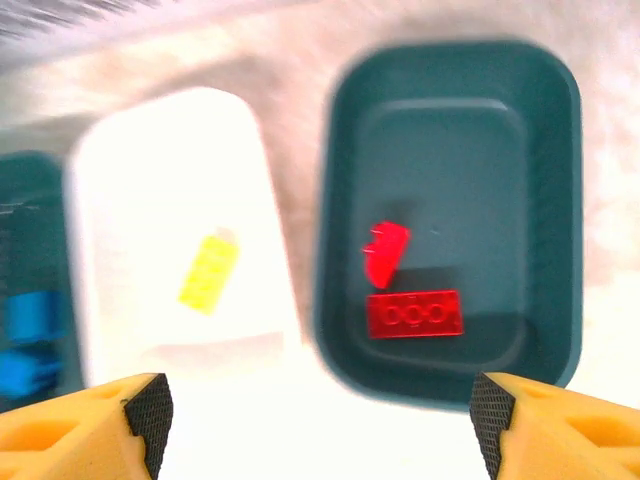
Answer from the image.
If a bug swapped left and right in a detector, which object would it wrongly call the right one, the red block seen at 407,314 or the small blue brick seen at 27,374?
the small blue brick

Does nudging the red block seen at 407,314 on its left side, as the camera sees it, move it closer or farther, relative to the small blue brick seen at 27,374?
farther

